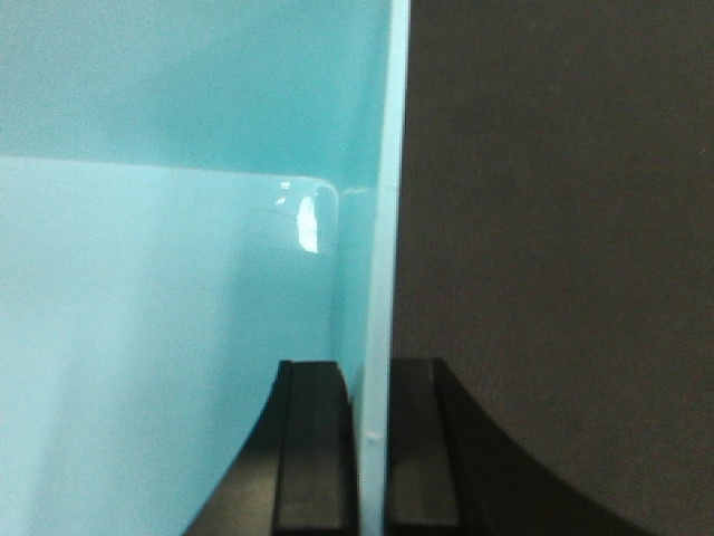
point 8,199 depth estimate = 0.212 meters.
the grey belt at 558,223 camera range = 0.427 meters.
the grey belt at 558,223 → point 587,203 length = 0.031 meters.
